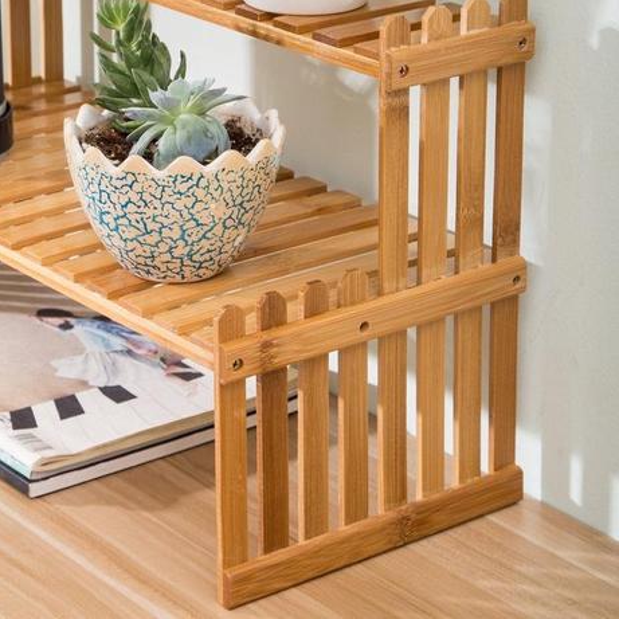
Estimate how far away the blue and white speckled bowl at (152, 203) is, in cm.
205.8
